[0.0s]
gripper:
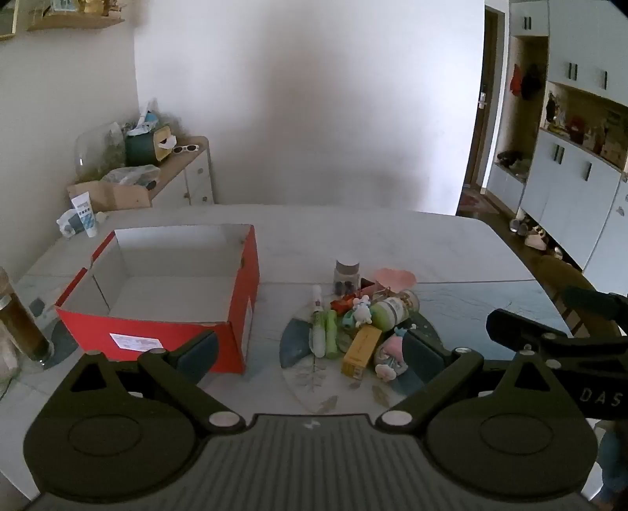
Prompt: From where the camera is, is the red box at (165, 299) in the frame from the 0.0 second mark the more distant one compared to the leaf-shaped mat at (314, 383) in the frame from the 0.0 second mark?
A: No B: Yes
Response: B: Yes

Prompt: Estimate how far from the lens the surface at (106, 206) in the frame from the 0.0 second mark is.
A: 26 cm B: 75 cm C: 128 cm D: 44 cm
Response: B: 75 cm

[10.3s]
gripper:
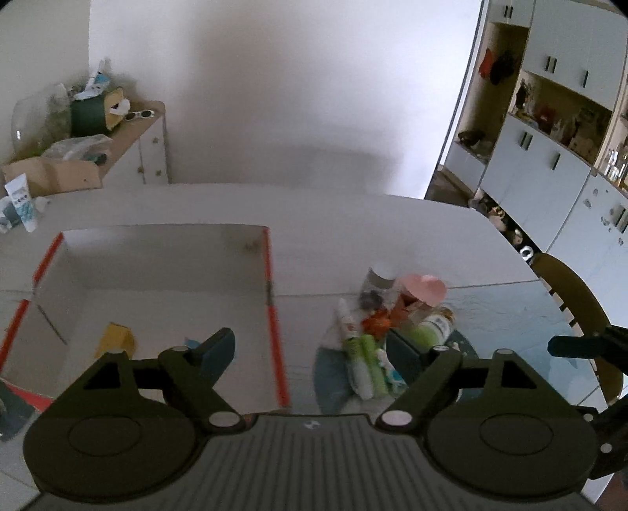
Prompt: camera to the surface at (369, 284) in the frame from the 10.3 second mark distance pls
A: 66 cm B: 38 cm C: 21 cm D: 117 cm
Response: B: 38 cm

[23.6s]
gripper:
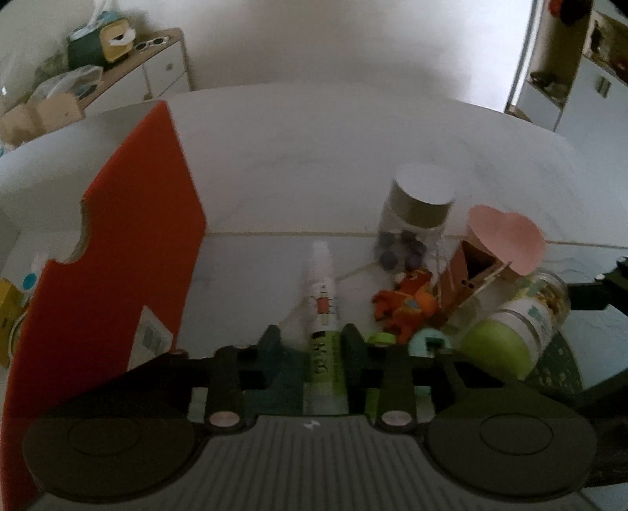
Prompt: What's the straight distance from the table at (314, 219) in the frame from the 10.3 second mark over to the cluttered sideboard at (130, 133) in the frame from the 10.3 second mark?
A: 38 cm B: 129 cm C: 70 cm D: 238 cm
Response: C: 70 cm

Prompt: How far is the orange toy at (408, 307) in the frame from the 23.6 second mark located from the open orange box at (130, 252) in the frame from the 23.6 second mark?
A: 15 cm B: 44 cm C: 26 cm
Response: A: 15 cm

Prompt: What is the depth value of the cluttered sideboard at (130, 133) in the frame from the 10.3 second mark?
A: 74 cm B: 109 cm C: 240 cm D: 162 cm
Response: A: 74 cm

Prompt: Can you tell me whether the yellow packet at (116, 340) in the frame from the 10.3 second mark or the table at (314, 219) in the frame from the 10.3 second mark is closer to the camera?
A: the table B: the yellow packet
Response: B: the yellow packet

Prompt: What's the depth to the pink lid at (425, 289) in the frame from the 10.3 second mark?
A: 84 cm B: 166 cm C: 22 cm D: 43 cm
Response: D: 43 cm

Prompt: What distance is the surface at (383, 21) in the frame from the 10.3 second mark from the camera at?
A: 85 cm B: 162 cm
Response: A: 85 cm

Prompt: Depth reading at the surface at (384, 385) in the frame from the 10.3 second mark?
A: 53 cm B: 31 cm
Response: B: 31 cm

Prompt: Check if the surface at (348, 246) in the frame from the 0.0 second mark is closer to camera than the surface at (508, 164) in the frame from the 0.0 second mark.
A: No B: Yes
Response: B: Yes

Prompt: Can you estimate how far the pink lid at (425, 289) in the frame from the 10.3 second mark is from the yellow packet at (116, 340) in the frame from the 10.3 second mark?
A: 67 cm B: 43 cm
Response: B: 43 cm

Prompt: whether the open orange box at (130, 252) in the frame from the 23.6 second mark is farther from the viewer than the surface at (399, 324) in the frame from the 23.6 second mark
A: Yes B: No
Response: B: No

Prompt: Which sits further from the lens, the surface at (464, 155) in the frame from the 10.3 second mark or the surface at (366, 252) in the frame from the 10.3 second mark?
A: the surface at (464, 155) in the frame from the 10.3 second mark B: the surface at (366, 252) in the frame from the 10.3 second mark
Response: A: the surface at (464, 155) in the frame from the 10.3 second mark

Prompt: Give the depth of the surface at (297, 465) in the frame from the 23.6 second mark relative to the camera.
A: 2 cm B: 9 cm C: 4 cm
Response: C: 4 cm

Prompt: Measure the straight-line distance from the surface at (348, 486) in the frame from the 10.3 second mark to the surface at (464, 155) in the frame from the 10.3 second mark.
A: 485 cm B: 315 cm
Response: B: 315 cm

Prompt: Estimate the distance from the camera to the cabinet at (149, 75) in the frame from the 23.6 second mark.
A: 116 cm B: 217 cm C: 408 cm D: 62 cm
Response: D: 62 cm

